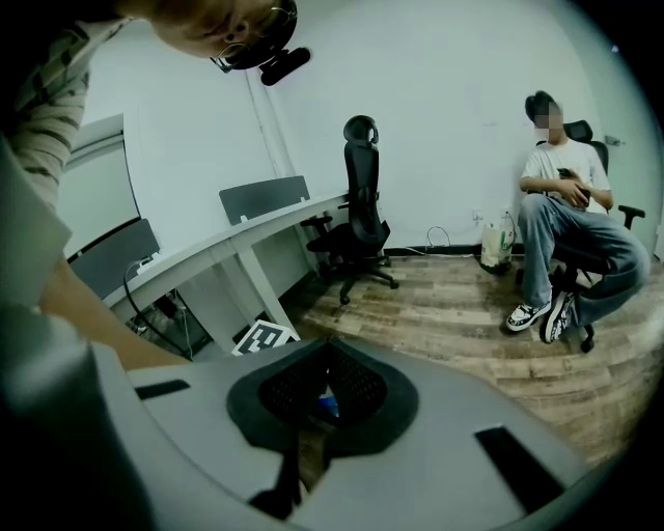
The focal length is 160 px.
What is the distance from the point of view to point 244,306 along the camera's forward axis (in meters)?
0.907

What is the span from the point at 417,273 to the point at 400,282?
0.594 feet

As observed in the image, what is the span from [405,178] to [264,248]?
4.287ft

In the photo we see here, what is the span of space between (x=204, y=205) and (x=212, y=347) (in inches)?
41.43

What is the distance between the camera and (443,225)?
1174mm

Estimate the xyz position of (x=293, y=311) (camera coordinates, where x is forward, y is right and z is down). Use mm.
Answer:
(1237, -297, 392)

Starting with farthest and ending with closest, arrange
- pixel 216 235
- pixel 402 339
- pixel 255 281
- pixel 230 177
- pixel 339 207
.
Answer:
pixel 339 207, pixel 230 177, pixel 402 339, pixel 255 281, pixel 216 235

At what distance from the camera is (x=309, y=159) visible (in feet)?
4.467

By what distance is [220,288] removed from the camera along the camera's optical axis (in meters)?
0.918

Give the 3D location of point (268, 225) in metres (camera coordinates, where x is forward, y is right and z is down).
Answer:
(0.495, -0.203, -0.128)

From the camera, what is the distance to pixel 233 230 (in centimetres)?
38.5

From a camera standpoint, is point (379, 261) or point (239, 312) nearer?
point (239, 312)

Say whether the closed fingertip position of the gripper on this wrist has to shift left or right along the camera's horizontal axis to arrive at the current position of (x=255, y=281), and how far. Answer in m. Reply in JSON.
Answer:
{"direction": "left", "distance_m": 0.228}

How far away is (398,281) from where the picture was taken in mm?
1178

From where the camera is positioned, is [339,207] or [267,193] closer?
[267,193]

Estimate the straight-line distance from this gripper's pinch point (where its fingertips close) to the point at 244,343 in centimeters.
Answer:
14.9

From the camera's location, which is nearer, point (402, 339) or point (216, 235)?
point (216, 235)

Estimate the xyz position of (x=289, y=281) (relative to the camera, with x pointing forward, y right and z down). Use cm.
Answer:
(143.2, -36.7, 16.6)

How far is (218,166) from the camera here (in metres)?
0.853

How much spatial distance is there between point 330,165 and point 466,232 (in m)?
1.363

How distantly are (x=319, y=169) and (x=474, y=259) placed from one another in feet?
5.381

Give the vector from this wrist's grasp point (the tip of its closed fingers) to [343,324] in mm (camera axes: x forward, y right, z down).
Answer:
(859, 100, 334)

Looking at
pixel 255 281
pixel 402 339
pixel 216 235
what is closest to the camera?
pixel 216 235

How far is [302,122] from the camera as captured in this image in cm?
119.2

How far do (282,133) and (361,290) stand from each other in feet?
5.291

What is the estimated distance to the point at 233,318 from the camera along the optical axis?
0.979 meters

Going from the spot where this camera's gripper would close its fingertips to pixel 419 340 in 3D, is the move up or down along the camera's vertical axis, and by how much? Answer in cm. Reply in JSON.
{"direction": "down", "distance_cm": 34.1}
